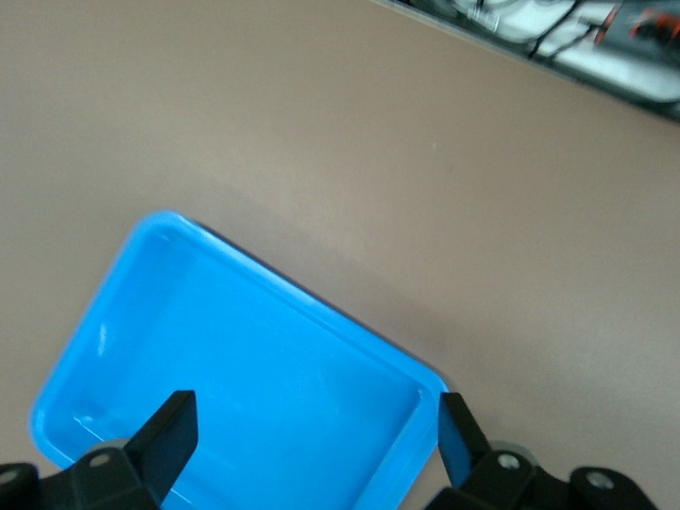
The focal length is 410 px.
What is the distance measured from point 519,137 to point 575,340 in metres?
0.190

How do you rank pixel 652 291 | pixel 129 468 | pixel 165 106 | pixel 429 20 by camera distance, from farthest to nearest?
1. pixel 165 106
2. pixel 429 20
3. pixel 652 291
4. pixel 129 468

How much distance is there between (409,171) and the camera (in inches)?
15.09

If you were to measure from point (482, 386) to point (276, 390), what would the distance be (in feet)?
0.628

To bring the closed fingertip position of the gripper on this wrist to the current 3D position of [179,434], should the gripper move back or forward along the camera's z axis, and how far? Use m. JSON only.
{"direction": "back", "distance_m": 0.029}

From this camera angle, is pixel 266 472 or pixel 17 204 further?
pixel 17 204

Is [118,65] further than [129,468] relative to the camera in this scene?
Yes

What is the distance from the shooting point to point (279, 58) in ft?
1.307

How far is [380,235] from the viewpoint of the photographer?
385 mm

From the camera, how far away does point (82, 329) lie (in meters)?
0.387

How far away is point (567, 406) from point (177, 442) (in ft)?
1.149

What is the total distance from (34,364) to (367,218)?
37.2cm

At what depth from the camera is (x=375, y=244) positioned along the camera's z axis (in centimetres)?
38.5

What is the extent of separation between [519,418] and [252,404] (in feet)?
0.810

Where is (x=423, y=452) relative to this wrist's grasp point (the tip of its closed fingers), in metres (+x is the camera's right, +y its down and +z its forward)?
(0.079, 0.103, 0.188)

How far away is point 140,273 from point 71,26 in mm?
270

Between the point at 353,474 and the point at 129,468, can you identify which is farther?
the point at 353,474

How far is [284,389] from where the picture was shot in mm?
391

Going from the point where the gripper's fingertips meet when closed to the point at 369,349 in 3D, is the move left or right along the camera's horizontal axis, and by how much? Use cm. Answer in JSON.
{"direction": "right", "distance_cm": 3.3}

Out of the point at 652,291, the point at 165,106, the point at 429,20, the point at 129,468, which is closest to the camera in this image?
the point at 129,468

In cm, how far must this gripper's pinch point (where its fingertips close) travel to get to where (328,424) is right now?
24.1

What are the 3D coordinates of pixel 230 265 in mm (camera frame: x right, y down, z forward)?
(-107, 5, 388)

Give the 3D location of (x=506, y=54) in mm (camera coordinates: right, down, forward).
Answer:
(150, -188, 376)

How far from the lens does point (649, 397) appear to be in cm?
35.7

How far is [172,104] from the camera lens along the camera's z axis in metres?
0.409

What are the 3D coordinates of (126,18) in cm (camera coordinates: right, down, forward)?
(-22.1, -24.6, 41.6)

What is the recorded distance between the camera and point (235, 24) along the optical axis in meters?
0.404
